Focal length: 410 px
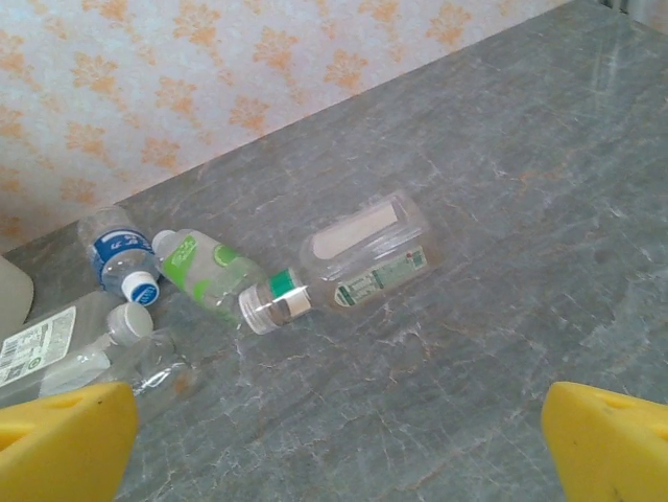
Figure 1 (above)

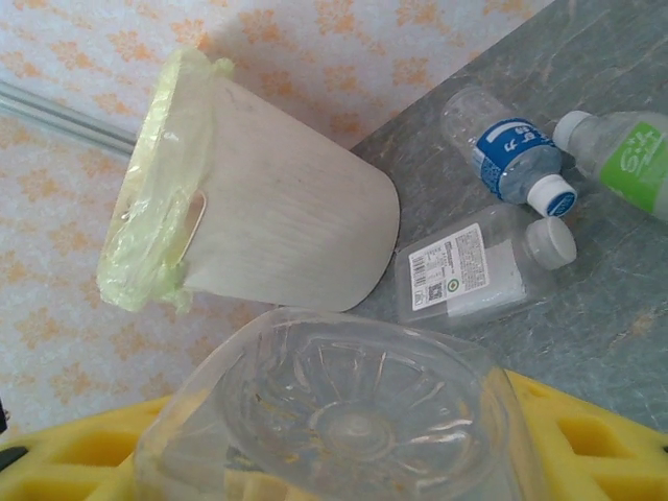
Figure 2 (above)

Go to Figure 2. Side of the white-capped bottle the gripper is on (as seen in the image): left
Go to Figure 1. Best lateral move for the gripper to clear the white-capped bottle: right.
